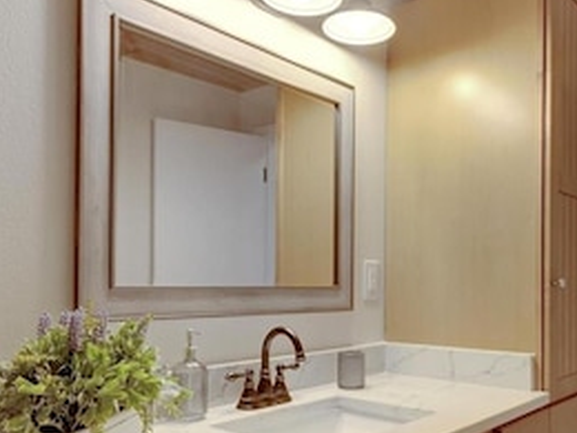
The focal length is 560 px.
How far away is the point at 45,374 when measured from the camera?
0.87m

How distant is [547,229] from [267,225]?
78 centimetres

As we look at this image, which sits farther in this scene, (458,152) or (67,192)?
(458,152)

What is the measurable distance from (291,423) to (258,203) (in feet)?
1.93

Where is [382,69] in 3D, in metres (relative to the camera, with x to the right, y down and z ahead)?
(0.33, -0.49, 1.96)

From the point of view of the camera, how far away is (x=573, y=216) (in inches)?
65.6

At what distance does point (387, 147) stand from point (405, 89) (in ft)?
0.64

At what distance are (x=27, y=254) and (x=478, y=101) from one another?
4.22 feet

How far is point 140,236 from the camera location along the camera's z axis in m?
1.31

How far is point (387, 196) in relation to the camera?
6.28ft

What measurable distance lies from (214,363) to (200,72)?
72cm

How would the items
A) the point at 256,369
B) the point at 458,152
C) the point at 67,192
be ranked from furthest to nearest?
the point at 458,152 → the point at 256,369 → the point at 67,192

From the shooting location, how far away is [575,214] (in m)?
1.68

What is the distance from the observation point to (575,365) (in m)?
1.62

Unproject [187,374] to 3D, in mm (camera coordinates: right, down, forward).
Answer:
(-220, 362, 1273)

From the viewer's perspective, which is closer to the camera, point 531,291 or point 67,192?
point 67,192

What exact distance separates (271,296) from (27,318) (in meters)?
0.63

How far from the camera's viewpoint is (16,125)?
3.77ft

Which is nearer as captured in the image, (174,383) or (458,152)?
(174,383)

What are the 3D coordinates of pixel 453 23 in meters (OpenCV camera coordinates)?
(0.53, -0.60, 1.80)

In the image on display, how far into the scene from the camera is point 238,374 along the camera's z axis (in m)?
1.40

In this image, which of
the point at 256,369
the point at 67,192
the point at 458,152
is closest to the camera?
the point at 67,192

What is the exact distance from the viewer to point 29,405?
2.77 ft
